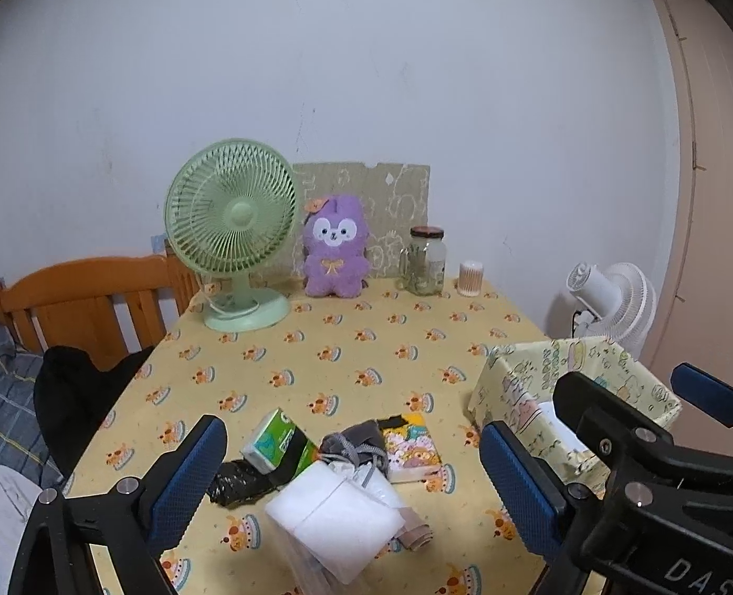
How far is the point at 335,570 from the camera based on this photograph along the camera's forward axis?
0.16 meters

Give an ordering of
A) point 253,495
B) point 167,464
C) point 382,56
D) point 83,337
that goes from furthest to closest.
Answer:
point 83,337
point 382,56
point 253,495
point 167,464

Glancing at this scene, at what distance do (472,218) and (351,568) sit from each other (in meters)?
0.77

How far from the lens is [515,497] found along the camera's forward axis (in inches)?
2.85

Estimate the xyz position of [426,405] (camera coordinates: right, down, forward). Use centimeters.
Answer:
(7.4, 13.0, 37.4)

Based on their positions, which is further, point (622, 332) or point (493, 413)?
point (622, 332)

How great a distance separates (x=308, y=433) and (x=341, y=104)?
2.149ft

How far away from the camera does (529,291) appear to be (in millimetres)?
861

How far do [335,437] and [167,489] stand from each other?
221mm

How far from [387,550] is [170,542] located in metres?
0.21

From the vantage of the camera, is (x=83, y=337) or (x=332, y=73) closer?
(x=332, y=73)

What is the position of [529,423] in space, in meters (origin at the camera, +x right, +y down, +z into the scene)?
(0.134, 0.099, 0.225)

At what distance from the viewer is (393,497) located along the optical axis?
0.23 metres

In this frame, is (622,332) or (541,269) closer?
(622,332)

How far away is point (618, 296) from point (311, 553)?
90.3cm

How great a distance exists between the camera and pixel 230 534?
0.663ft

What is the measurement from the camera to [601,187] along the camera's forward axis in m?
0.76

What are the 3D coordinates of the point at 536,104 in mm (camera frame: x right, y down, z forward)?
(453, -522, 660)

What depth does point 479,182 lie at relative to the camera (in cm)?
73.3

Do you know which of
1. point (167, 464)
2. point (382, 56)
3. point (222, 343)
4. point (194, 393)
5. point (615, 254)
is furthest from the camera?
point (615, 254)

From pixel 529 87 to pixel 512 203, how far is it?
1.109 ft

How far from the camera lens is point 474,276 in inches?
27.07

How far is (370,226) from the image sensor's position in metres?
0.75
